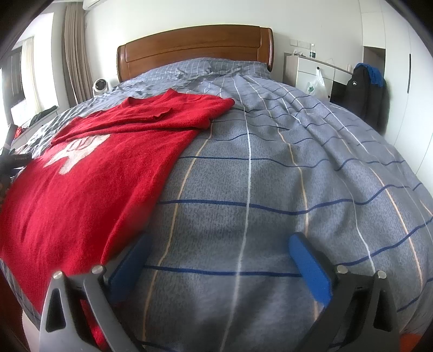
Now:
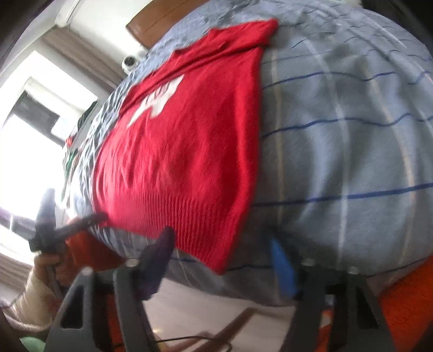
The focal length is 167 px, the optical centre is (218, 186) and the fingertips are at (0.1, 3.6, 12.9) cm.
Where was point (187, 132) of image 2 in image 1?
[71, 220]
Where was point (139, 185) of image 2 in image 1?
[26, 250]
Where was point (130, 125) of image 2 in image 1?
[46, 166]
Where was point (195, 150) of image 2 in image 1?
[70, 250]
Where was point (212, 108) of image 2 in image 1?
[102, 201]
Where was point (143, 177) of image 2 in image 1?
[30, 243]
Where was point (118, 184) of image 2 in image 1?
[15, 230]
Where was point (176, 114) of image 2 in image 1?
[74, 186]
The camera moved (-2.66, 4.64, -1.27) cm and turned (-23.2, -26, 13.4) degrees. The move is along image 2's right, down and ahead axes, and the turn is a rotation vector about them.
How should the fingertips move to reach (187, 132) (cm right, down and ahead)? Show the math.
Match in image 1: (71, 220)
Lens distortion: too large to triangulate
Depth by eye ~ 13.5 cm
Right of the camera ~ -2.6 cm
Down from the camera ~ -4.6 cm
Offset = (right, down, depth) - fingertips = (-2.6, -4.6, 13.5) - (0.1, 3.6, 12.9) = (-2.7, -8.2, 0.6) cm
Between the fingers? no
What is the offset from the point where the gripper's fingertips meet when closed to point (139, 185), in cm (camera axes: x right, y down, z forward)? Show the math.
Match in image 1: (26, 250)
Lens distortion: too large to triangulate
Depth by eye ~ 15.7 cm
Right of the camera ~ -8.0 cm
Down from the camera ~ -0.1 cm
Offset = (right, down, depth) - fingertips = (-8.0, -0.1, 15.7) - (0.1, 3.6, 12.9) = (-8.1, -3.7, 2.8) cm
Between the fingers? no
